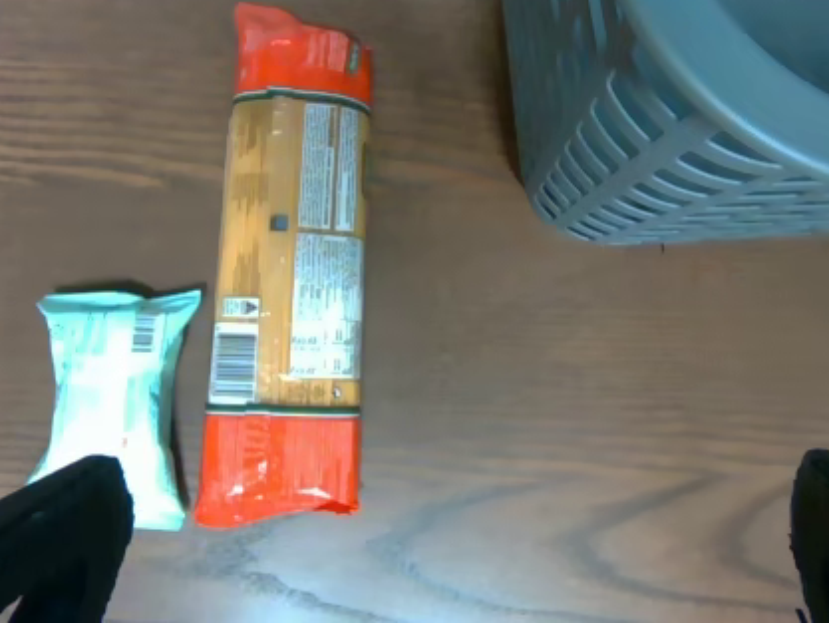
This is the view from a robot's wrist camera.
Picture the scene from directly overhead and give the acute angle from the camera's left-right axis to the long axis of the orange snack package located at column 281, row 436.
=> 88°.
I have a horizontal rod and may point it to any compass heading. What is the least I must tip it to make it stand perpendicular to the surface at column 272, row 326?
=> 84°.
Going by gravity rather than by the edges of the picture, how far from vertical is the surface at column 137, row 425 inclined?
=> 77°.
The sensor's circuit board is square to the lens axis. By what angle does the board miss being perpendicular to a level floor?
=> 82°.
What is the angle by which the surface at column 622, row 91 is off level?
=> 84°.
